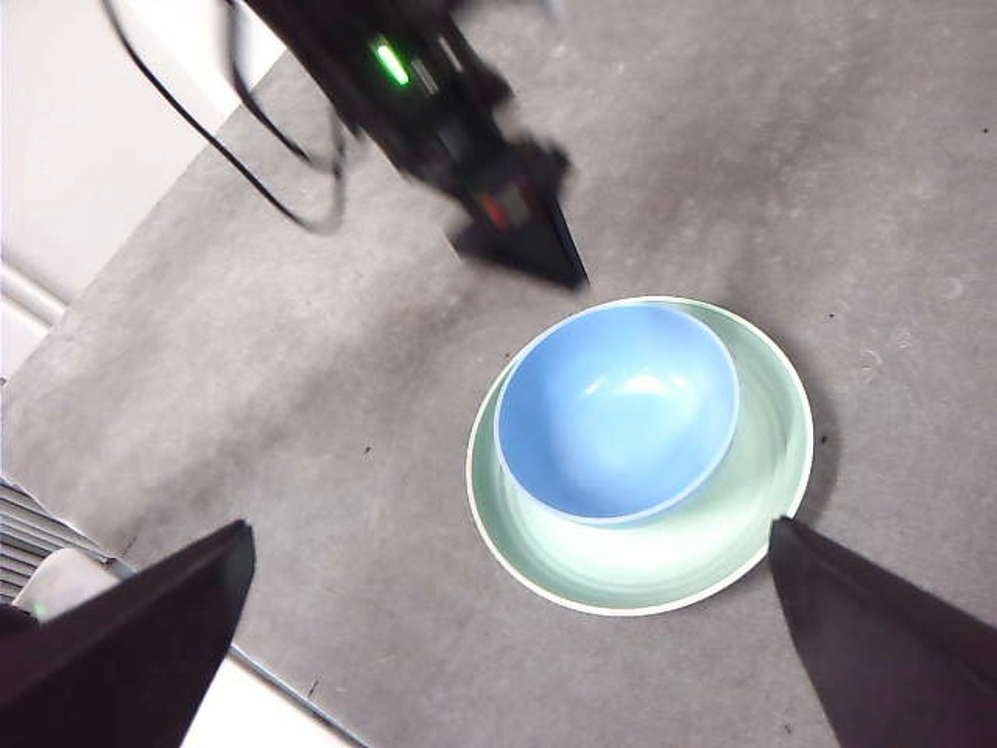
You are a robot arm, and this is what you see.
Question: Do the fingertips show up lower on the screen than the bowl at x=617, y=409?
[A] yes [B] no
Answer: A

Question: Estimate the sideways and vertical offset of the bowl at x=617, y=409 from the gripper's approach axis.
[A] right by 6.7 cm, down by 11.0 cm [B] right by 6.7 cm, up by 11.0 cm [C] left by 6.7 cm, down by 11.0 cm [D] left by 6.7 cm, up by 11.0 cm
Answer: A

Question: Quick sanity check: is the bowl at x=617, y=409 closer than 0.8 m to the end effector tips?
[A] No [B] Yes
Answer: B

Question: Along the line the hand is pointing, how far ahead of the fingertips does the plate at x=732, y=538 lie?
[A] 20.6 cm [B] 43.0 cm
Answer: A

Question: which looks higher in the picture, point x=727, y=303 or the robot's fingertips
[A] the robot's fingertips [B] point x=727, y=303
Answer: B

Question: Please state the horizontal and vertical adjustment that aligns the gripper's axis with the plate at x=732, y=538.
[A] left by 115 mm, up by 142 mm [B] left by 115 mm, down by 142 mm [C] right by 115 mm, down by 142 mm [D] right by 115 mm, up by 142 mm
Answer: C

